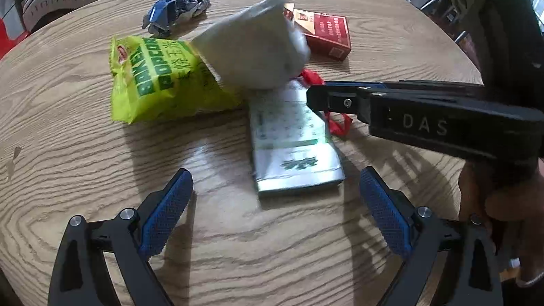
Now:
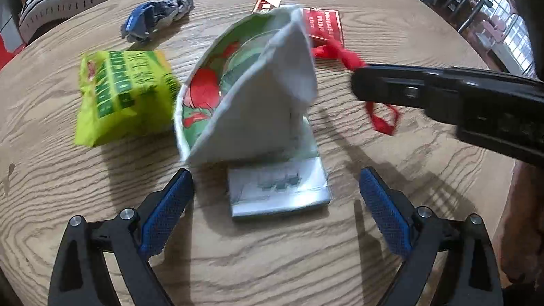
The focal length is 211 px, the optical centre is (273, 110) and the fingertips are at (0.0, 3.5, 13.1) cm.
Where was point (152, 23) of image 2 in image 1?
[174, 17]
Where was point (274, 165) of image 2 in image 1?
[295, 147]
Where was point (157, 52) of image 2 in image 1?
[187, 43]
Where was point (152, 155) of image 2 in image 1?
[176, 138]
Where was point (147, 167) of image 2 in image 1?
[172, 149]
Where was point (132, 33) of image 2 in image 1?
[155, 24]
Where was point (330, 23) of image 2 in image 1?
[339, 28]
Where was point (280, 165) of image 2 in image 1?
[300, 147]
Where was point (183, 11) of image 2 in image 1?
[201, 8]
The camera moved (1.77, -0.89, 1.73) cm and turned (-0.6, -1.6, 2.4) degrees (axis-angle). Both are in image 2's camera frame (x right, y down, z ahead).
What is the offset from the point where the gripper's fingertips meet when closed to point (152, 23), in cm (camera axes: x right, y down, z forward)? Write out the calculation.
Same point in image 1: (174, 17)
Lens distortion: too large to triangulate
Depth by eye: about 16.9 cm
Right of the camera: about -11.8 cm
Down from the camera: about -8.5 cm
From the fingertips = (right, down, depth) - fingertips = (-11.8, -8.5, 16.9) - (0.0, 3.5, 13.1) = (-11.8, -12.0, 3.8) cm
Is that point where the fingertips would close? no
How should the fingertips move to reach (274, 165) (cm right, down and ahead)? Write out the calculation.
Same point in image 1: (295, 147)
Lens distortion: small
Without the rotation = (295, 147) rotated by (0.6, 1.6, -2.4) degrees = (302, 144)
Parallax in x = 302 - 274 = 28 px
Pixels from centre = 302 - 273 = 29 px
Depth = (focal length * move right - pixels from centre * move ahead) / parallax = (211 * 1.77 - 29 * 1.73) / 28 = (373.47 - 50.17) / 28 = 323.3 / 28 = 11.5 cm
Right of the camera = (x - centre x) * depth / focal length = (274 - 273) * 11.5 / 211 = 0.1 cm
Down from the camera = (y - centre y) * depth / focal length = (165 - 110) * 11.5 / 211 = 3.0 cm
From the fingertips = (right, down, depth) - fingertips = (0.1, 3.0, 11.5) - (0.0, 3.5, 13.1) = (0.1, -0.5, -1.6) cm
Is that point where the fingertips would close? yes
